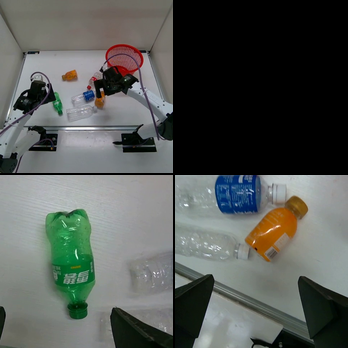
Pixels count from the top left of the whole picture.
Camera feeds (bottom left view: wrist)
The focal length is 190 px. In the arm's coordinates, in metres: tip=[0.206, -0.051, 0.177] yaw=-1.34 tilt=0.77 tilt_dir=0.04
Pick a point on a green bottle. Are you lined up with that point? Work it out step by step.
Green bottle: pixel (71, 270)
Where the gripper would land if lowered vertically: (43, 287)
Offset right in the picture: about 0.034 m
Offset up in the picture: about 0.028 m
Picture right, in the arm's axes = (cos(yaw), sin(yaw)) = (cos(-1.34), sin(-1.34)) = (0.229, -0.973)
Picture up, in the arm's axes = (-sin(yaw), cos(yaw)) = (0.973, 0.229)
Move = offset right * picture right + offset up * picture up = 0.034 * (0.229, -0.973) + 0.028 * (0.973, 0.229) = (0.035, -0.027) m
Target = tip + move = (0.206, -0.051) + (0.035, -0.027) = (0.241, -0.078) m
Distance to move = sqrt(0.035^2 + (-0.027)^2) = 0.044 m
Lined up (within 0.02 m)? 0.044 >= 0.02, so no
